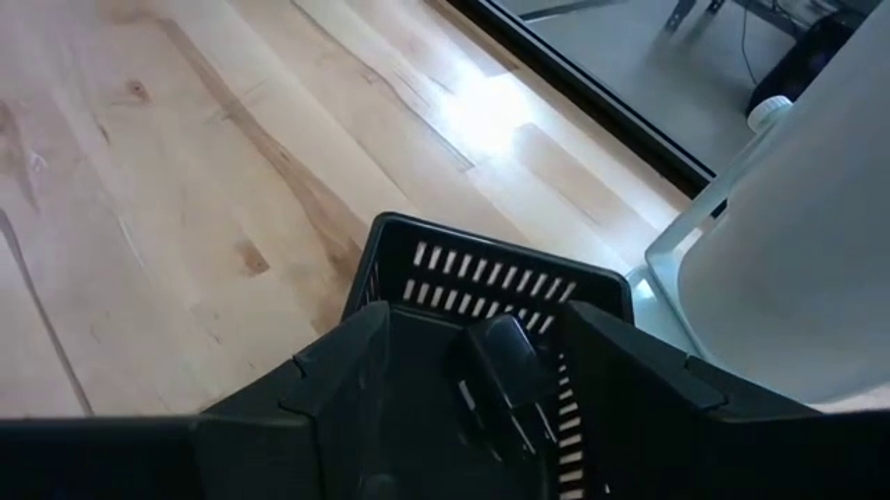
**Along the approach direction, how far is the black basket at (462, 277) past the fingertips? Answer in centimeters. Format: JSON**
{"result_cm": 8.7}

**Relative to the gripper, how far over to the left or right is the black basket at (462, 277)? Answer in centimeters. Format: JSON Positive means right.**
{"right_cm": -0.2}

